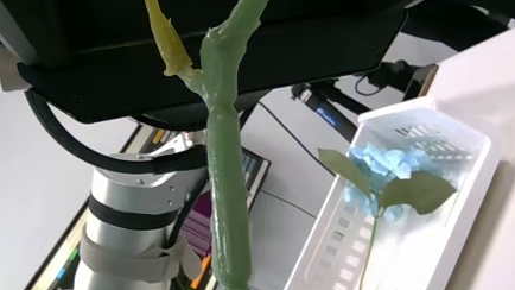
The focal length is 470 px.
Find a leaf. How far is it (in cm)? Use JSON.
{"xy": [423, 191], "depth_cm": 64.8}
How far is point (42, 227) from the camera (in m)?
2.163
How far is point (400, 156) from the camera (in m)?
0.662
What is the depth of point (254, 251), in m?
2.288
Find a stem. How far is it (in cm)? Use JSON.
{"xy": [361, 284], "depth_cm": 71.4}
